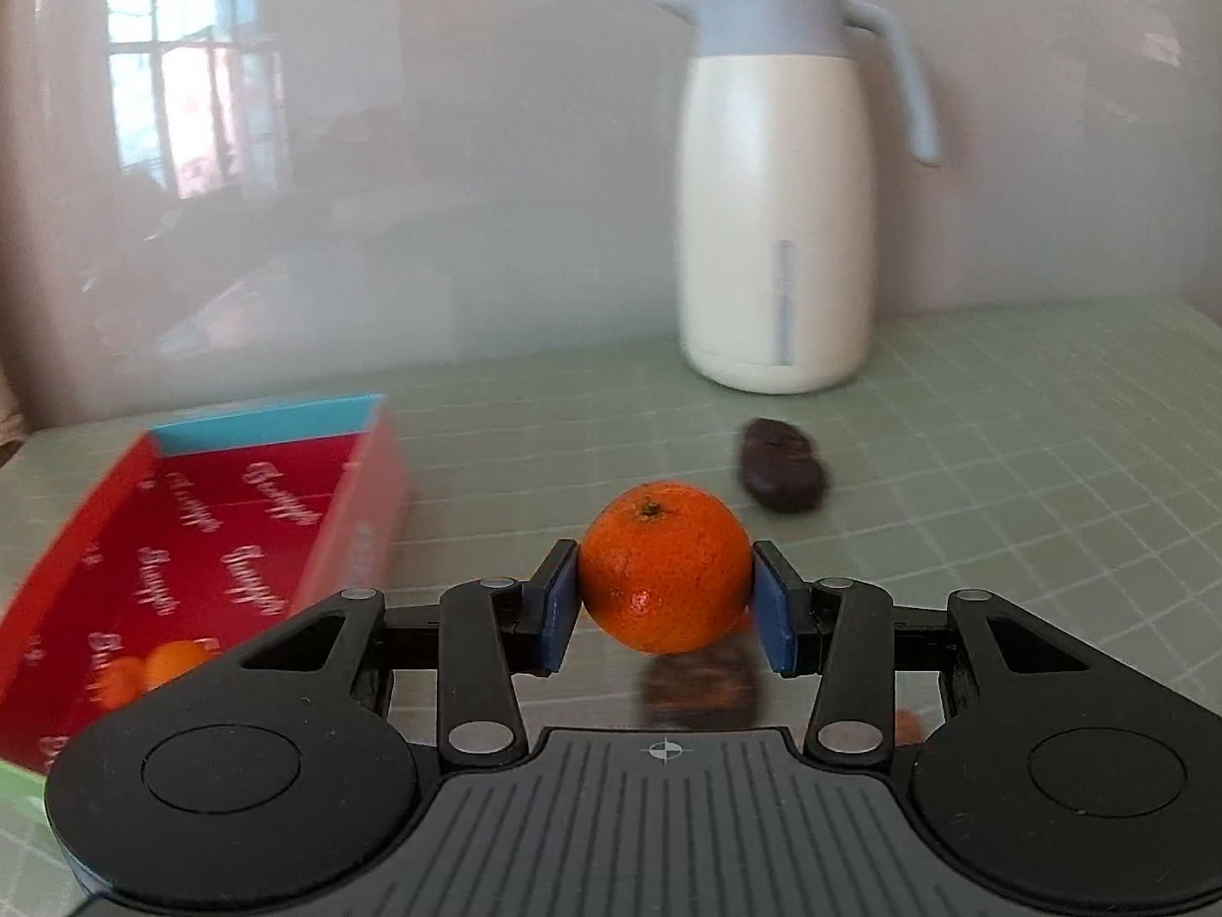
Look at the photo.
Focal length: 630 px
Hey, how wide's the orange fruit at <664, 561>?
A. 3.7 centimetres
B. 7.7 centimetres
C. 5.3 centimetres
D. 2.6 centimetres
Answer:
A. 3.7 centimetres
